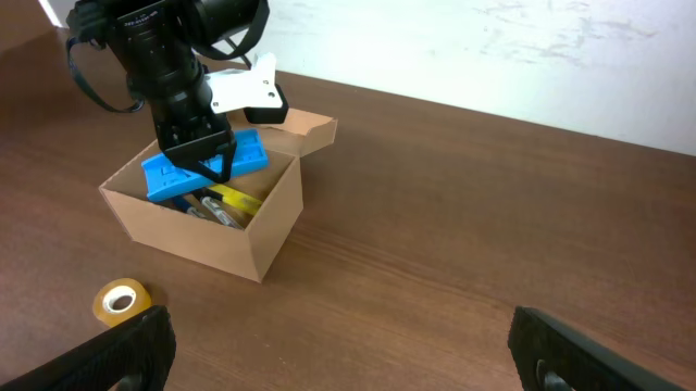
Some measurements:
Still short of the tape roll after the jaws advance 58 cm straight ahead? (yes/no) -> no
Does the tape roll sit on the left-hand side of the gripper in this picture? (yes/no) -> yes
